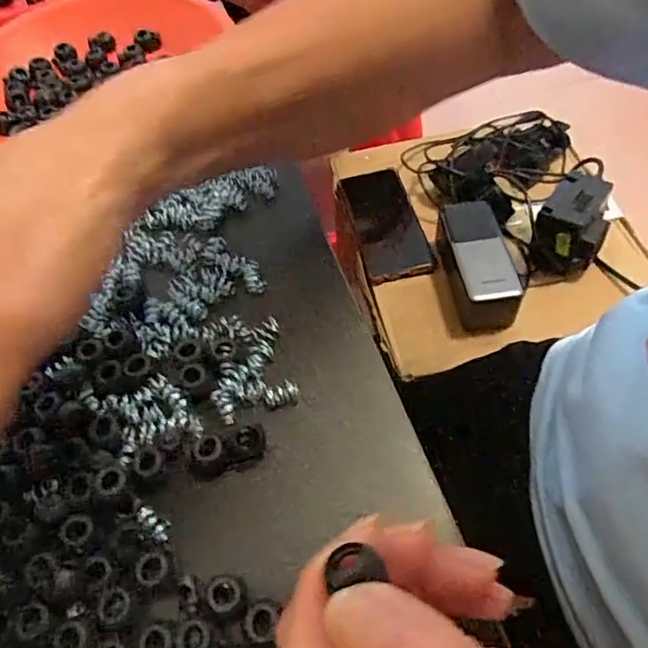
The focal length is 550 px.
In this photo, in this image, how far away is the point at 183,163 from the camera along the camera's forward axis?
0.189m

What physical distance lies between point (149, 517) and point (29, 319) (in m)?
0.106

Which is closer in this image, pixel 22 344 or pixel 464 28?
pixel 22 344

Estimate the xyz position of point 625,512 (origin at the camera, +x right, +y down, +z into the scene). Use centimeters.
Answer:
(15.8, 9.9, 30.3)

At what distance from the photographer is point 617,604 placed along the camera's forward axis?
0.295 metres

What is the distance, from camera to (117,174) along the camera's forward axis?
0.535ft

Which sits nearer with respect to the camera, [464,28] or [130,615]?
[130,615]

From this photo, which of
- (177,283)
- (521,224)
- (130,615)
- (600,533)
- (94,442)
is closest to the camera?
(130,615)

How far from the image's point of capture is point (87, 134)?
0.162m

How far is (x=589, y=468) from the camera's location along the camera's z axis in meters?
0.326

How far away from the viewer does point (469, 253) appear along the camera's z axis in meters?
0.549

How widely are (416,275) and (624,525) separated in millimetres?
345

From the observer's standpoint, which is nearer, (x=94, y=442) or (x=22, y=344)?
(x=22, y=344)

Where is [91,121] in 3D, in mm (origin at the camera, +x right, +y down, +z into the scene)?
(-71, -62, 164)

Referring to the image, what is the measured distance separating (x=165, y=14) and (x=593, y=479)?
1.384 ft

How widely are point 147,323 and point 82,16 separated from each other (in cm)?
29.0

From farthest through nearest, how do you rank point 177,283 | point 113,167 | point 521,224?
1. point 521,224
2. point 177,283
3. point 113,167

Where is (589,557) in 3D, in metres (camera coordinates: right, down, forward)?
(0.145, 0.127, 0.315)

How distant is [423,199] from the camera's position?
0.655 meters

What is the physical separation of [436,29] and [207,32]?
0.778ft

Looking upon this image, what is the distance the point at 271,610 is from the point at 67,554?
0.080 meters

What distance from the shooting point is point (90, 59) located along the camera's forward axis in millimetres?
385

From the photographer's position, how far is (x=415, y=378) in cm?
53.7
